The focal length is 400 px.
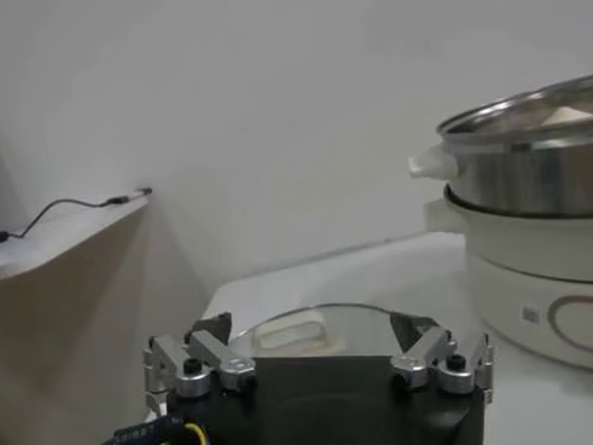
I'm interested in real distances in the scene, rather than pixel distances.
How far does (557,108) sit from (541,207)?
0.824 feet

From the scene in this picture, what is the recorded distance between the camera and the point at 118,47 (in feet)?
2.24

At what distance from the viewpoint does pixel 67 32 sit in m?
0.68

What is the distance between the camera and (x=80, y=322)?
0.83 meters

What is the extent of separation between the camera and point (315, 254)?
77.1 centimetres

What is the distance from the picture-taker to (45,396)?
887 mm

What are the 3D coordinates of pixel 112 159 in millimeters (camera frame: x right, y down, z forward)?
(-343, -118, 736)

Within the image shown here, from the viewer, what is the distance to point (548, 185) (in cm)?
30.2

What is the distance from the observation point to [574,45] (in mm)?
646

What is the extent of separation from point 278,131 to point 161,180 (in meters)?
0.24

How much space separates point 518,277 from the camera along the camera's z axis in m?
0.35

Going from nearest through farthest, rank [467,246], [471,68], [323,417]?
[323,417] < [467,246] < [471,68]

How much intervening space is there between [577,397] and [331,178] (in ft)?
1.61

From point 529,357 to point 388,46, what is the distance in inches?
20.18

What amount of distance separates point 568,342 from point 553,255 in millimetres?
79

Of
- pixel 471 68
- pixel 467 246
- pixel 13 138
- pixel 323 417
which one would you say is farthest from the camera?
pixel 13 138

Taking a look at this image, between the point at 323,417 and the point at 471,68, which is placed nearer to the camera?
the point at 323,417

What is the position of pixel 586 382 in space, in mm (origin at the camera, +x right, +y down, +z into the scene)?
(241, 133, 331)

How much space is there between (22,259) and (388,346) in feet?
1.41

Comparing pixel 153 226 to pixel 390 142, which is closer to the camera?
pixel 390 142

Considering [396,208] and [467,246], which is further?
[396,208]

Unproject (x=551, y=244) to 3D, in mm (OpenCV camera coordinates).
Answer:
(201, 18, 317)

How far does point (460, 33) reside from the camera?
65.4 centimetres
